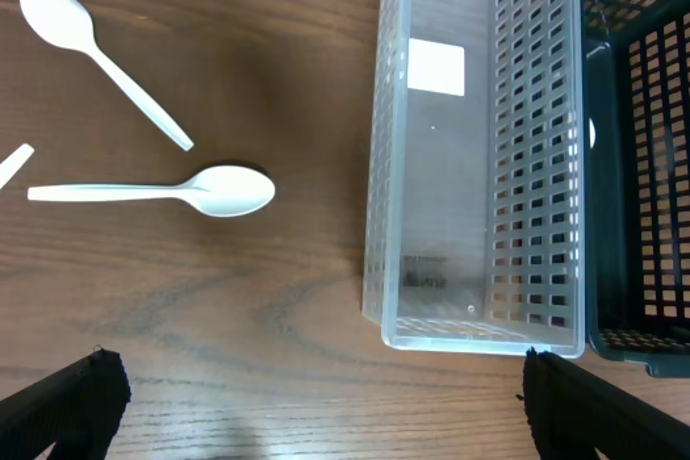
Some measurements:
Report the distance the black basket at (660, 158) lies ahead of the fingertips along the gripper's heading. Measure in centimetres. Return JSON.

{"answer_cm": 26.7}

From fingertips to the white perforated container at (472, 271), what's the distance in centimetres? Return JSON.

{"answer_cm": 27.9}

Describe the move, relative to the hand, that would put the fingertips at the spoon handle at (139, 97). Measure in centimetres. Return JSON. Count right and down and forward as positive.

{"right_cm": -13.2, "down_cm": -1.8, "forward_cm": 24.9}

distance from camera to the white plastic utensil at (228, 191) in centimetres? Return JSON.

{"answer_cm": 30.9}

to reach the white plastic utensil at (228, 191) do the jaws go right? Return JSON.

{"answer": false}

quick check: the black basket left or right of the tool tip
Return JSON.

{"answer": "right"}

